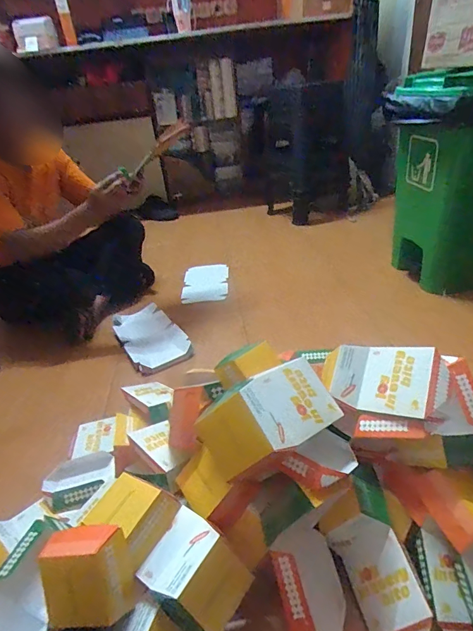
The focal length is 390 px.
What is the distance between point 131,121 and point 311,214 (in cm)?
112.0

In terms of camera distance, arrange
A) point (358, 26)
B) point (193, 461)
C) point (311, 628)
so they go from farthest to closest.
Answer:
point (358, 26), point (193, 461), point (311, 628)

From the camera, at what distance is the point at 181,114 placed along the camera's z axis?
92.44 inches

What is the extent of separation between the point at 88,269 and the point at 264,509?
38.21 inches

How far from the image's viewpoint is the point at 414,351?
1.949ft

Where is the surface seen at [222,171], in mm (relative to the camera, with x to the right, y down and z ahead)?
(-91, -920, 2519)

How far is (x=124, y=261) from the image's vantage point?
1.416 metres

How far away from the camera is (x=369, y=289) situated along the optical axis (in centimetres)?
149.5

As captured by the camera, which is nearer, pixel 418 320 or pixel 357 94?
pixel 418 320

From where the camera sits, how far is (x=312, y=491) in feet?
1.757

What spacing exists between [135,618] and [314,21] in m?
2.546

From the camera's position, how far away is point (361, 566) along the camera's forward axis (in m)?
0.582

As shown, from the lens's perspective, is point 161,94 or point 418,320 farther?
point 161,94

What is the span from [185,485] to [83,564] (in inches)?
6.98

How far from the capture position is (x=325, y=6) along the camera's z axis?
6.578 feet

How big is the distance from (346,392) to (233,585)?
0.316 metres

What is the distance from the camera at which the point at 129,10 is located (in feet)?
6.905

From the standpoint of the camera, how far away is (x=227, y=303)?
4.592 ft

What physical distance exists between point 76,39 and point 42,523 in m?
2.417

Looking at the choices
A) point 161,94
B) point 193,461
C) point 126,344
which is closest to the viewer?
point 193,461

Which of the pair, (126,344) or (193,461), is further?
(126,344)

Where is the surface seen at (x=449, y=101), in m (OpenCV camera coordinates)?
(0.541, -0.545, 1.002)

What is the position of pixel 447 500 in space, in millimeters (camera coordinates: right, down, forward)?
(292, 256, 545)
